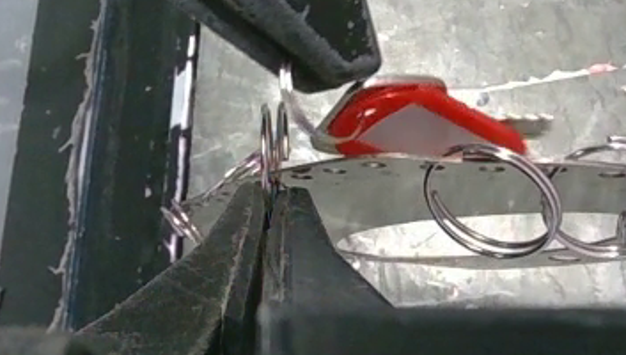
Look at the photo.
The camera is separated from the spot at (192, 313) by 3.4in.
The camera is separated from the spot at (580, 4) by 11.1in.
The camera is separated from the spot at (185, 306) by 3.5in.
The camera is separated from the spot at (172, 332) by 3.1in.
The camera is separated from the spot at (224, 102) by 14.2in.
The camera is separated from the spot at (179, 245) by 13.8in.
